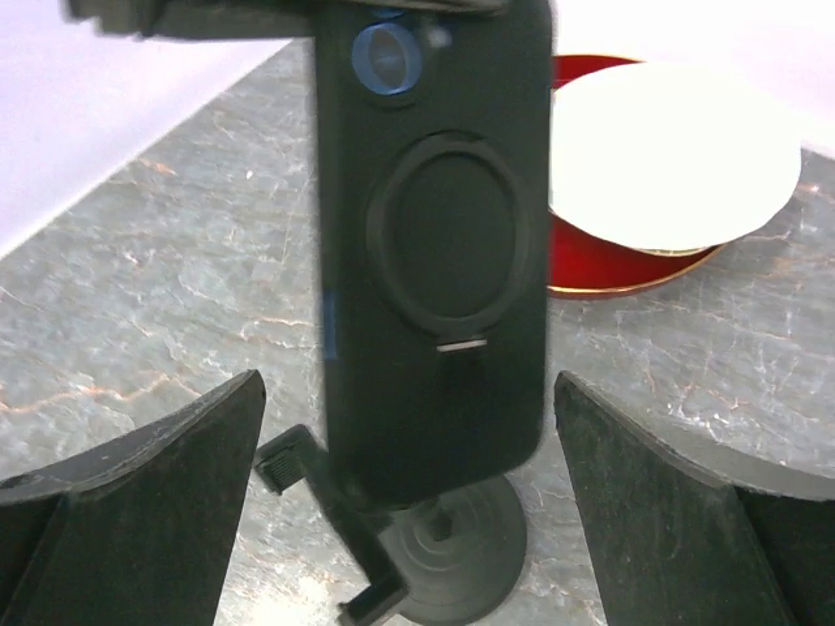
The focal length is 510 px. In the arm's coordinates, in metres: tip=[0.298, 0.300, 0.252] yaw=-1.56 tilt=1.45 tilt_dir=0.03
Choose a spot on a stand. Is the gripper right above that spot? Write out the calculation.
Stand: at (441, 561)
Going straight down, the gripper lands at: (408, 385)
Offset right in the image ≈ -0.013 m (measured in the arm's xy plane; from this camera angle, the point appears right of the landing spot)
Offset up in the image ≈ -0.019 m
Image right, in the arm's axes = (cos(yaw), sin(yaw)) = (cos(-1.56), sin(-1.56)) = (0.011, -1.000)
Image up, in the arm's axes = (-sin(yaw), cos(yaw)) = (1.000, 0.011)
Move = offset right × image right + offset up × image up = -0.013 × (0.011, -1.000) + (-0.019) × (1.000, 0.011) = (-0.019, 0.013) m
New position = tip + move = (0.298, 0.300) + (-0.019, 0.013) = (0.279, 0.313) m
Distance to move = √((-0.019)² + 0.013²) = 0.023 m
Lined up (within 0.02 m)? 0.023 ≥ 0.02, so no
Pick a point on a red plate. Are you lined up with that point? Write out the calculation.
Red plate: at (590, 266)
Going straight down, the gripper lands at: (408, 385)
Offset right in the image ≈ 0.120 m
Offset up in the image ≈ 0.202 m
Image right, in the arm's axes = (cos(yaw), sin(yaw)) = (cos(-1.56), sin(-1.56)) = (0.011, -1.000)
Image up, in the arm's axes = (-sin(yaw), cos(yaw)) = (1.000, 0.011)
Move = offset right × image right + offset up × image up = 0.120 × (0.011, -1.000) + 0.202 × (1.000, 0.011) = (0.203, -0.118) m
New position = tip + move = (0.298, 0.300) + (0.203, -0.118) = (0.501, 0.182) m
Distance to move = √(0.203² + (-0.118)²) = 0.235 m
Lined up (within 0.02 m)? 0.235 ≥ 0.02, so no
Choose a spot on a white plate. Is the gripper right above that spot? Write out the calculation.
White plate: at (676, 157)
Going straight down, the gripper lands at: (408, 385)
Offset right in the image ≈ 0.204 m
Offset up in the image ≈ 0.284 m
Image right, in the arm's axes = (cos(yaw), sin(yaw)) = (cos(-1.56), sin(-1.56)) = (0.011, -1.000)
Image up, in the arm's axes = (-sin(yaw), cos(yaw)) = (1.000, 0.011)
Move = offset right × image right + offset up × image up = 0.204 × (0.011, -1.000) + 0.284 × (1.000, 0.011) = (0.286, -0.201) m
New position = tip + move = (0.298, 0.300) + (0.286, -0.201) = (0.584, 0.099) m
Distance to move = √(0.286² + (-0.201)²) = 0.350 m
Lined up (within 0.02 m)? 0.350 ≥ 0.02, so no
